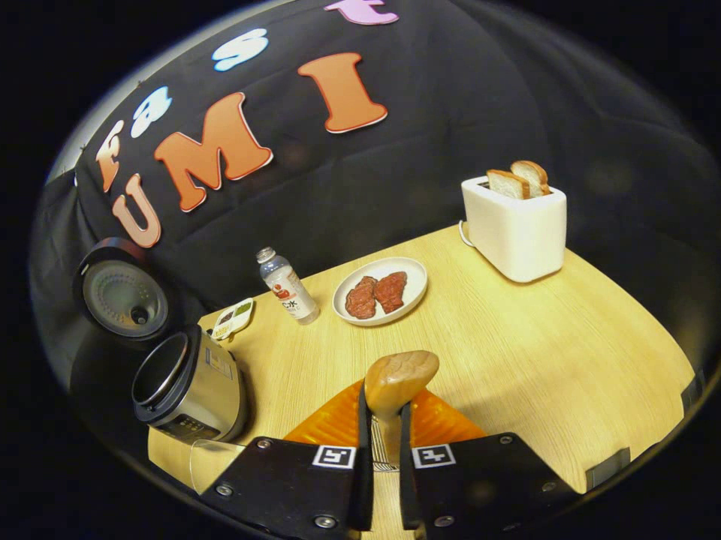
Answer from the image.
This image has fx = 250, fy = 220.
The distance between the camera and the point at (579, 218) comes out to 0.50 metres.
Straight-line distance, the point at (579, 218) to the point at (244, 202): 1.04 metres.
Of the point at (303, 410) and the point at (223, 134), the one with the larger depth is the point at (223, 134).
As the crow flies, the point at (530, 123) to the point at (223, 134) is 0.92 metres.
Judging by eye, the point at (255, 184) is 0.59 metres from the camera.
The actual distance between the point at (303, 410) and the point at (255, 184) is close to 0.63 metres.
